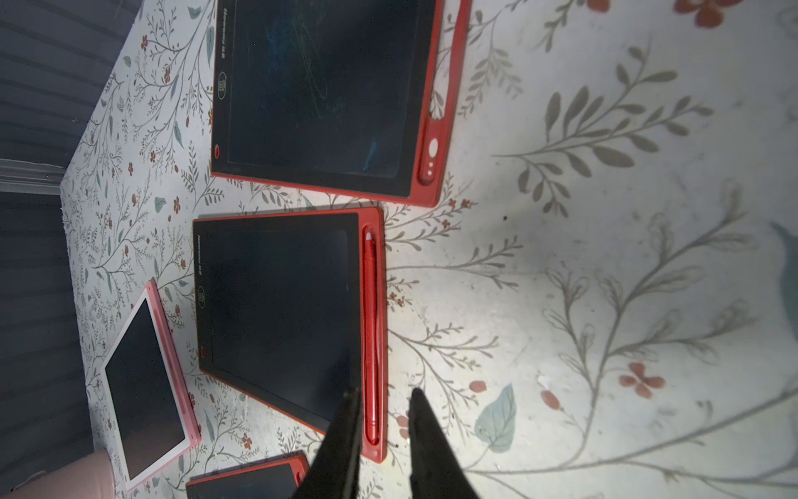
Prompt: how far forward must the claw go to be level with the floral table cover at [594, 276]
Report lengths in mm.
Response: 32mm

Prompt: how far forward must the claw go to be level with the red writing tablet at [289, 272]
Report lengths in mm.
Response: 113mm

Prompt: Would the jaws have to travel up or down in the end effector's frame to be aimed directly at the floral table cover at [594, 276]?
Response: Up

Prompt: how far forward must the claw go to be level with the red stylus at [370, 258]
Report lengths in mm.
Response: 81mm

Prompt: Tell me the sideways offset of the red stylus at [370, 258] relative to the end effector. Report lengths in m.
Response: 0.011m left

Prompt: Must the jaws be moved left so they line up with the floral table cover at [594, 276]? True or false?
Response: False

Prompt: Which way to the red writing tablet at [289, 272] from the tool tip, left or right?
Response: Left

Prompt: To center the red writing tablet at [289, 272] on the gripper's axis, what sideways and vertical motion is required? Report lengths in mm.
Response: 73mm left, then 22mm down

